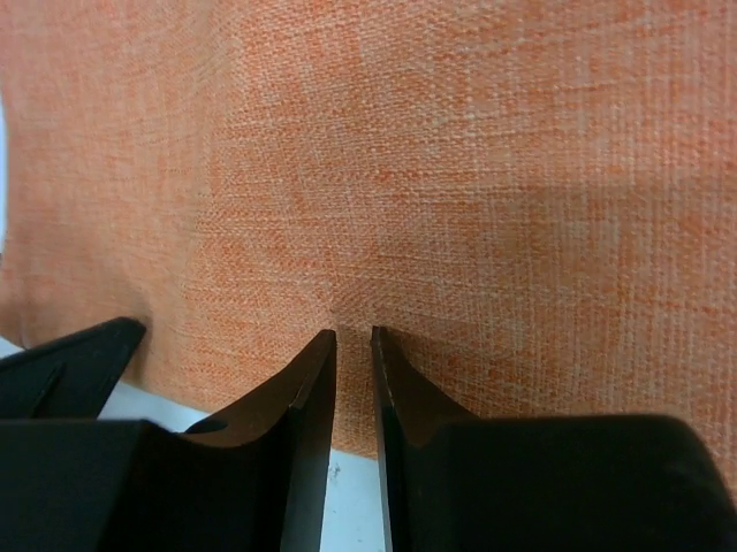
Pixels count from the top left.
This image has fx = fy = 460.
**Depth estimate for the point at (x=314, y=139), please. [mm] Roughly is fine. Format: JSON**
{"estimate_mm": 132}

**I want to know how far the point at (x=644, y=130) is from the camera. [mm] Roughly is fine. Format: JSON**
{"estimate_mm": 90}

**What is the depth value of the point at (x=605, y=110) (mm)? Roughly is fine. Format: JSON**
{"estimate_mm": 93}

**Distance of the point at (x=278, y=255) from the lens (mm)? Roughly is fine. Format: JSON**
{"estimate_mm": 149}

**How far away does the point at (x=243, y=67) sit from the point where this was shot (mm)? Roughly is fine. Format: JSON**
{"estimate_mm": 142}

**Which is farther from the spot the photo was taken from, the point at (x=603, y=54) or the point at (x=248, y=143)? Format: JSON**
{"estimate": "point at (x=248, y=143)"}

